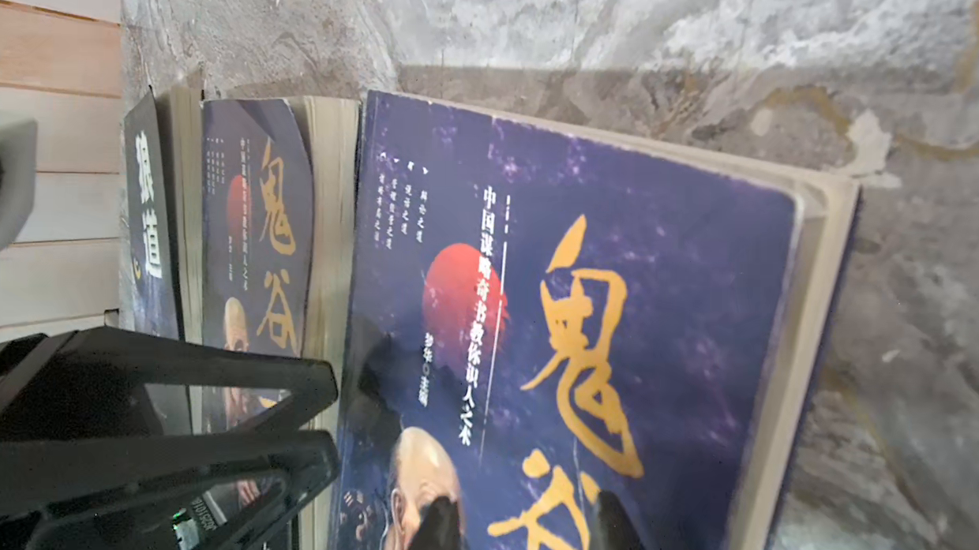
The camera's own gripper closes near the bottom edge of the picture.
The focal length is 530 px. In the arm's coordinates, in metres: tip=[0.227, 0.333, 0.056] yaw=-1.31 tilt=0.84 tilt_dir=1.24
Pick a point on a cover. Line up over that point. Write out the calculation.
Cover: at (571, 271)
Going straight down, the gripper lands at: (616, 472)
Error right in the image ~ -0.012 m
Error up in the image ~ 0.040 m
Image right, in the arm's axes = (cos(yaw), sin(yaw)) = (cos(-1.31), sin(-1.31)) = (0.258, -0.966)
Image up, in the arm's axes = (-sin(yaw), cos(yaw)) = (0.966, 0.258)
Move = error right * image right + error up * image up = -0.012 * (0.258, -0.966) + 0.040 * (0.966, 0.258) = (0.036, 0.022) m
Target = tip + move = (0.227, 0.333) + (0.036, 0.022) = (0.263, 0.355) m
Distance to move = sqrt(0.036**2 + 0.022**2) = 0.042 m
Lined up to begin with (within 0.02 m)? 0.042 >= 0.02, so no
